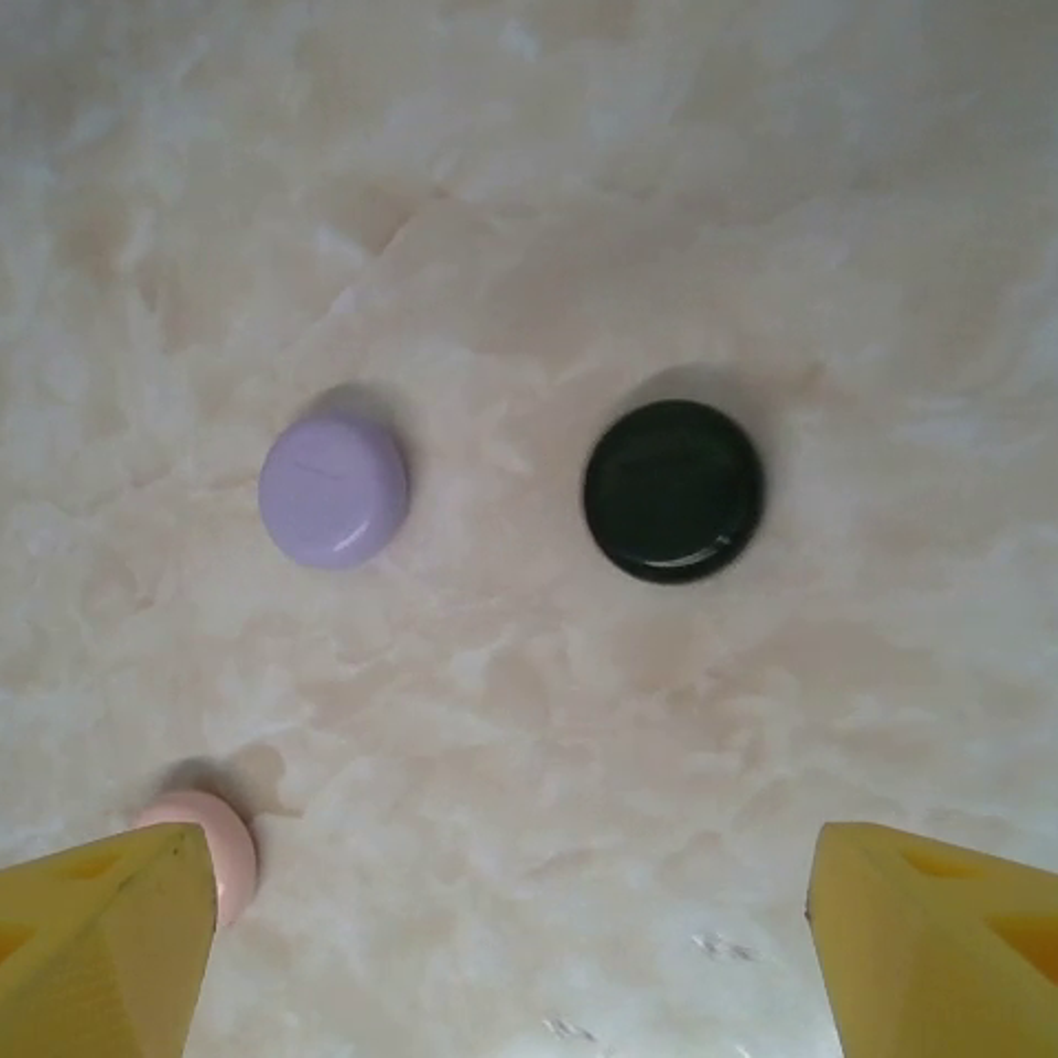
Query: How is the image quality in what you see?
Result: The image is a little soft and dim, but the objects are still clear.
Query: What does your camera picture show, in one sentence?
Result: It shows purple, dark and pink rounded objects on a marbled beige surface, with my yellow gripper fingers at the bottom corners.
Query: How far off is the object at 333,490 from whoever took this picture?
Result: Its depth is about 10.3 in.
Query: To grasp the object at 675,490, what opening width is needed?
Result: Something like 1.9 in.
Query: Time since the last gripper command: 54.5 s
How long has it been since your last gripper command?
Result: 54.5 seconds
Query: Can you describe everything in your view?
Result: I'm looking at a beige, marble-patterned surface with three rounded objects on it: a light purple one on the left, a very dark, nearly black one to its right, and a pink one at the lower left. The pink one is partly hidden behind one of my yellow gripper fingers. My two yellow fingers reach in from the bottom corners of the view.
